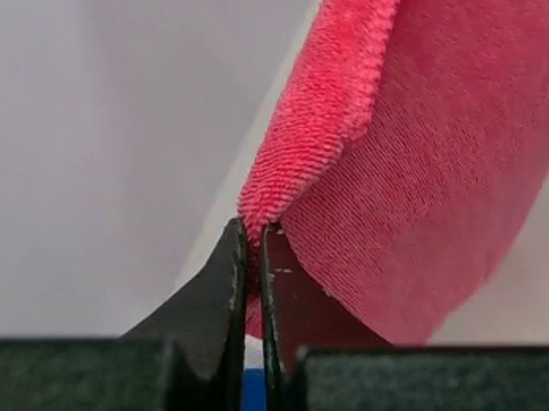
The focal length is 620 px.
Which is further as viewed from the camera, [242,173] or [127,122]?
[242,173]

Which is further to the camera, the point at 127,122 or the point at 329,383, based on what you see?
the point at 127,122

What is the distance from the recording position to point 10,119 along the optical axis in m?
0.691

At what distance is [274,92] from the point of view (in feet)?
3.252

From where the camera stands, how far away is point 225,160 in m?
0.958

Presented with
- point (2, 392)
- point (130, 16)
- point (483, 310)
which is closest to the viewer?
point (2, 392)

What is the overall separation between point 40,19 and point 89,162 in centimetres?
18.6

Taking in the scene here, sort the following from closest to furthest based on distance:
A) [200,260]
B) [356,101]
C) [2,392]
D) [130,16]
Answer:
[2,392], [356,101], [130,16], [200,260]

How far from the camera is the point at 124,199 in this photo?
83.3 cm

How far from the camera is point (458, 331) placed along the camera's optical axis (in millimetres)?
669

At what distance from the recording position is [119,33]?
77.3 cm

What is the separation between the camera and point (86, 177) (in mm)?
781

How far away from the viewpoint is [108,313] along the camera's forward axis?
85.3 cm

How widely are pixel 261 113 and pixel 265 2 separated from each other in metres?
0.175

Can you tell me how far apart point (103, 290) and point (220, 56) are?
377 mm

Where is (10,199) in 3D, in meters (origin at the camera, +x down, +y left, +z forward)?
(-0.007, 0.311, 0.713)

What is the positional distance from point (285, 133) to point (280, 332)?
75 mm

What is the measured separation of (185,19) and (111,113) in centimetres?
17.6

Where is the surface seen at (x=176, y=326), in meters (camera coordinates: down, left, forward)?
(0.017, 0.014, 0.087)

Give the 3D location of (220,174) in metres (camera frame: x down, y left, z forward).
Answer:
(-0.050, 0.085, 0.958)

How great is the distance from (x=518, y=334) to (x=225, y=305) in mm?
607

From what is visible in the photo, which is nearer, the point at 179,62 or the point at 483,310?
the point at 483,310

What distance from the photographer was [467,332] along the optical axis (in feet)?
2.175
